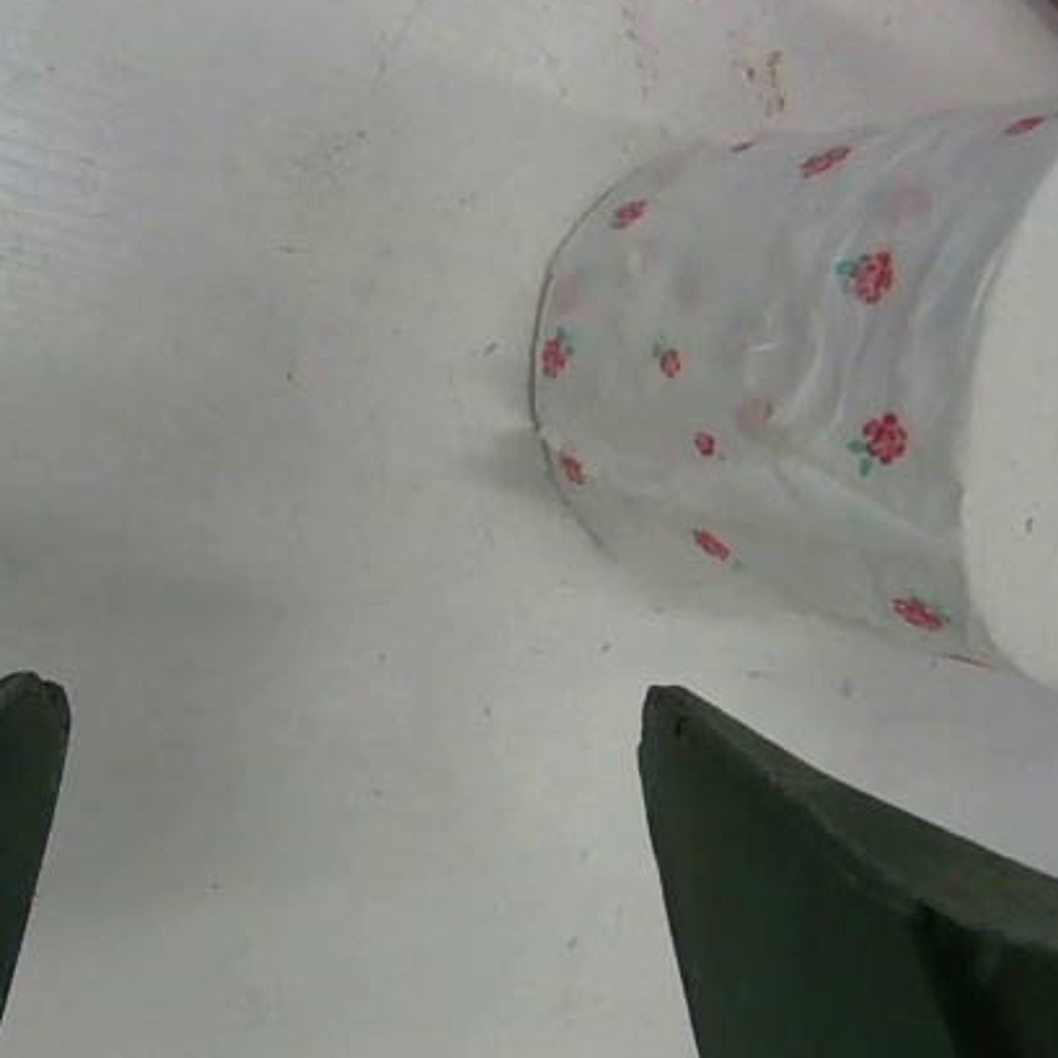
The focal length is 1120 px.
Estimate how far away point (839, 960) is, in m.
0.083
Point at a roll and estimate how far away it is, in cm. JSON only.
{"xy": [919, 337], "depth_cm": 18.3}
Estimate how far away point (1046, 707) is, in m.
0.419
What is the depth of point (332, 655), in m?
0.264
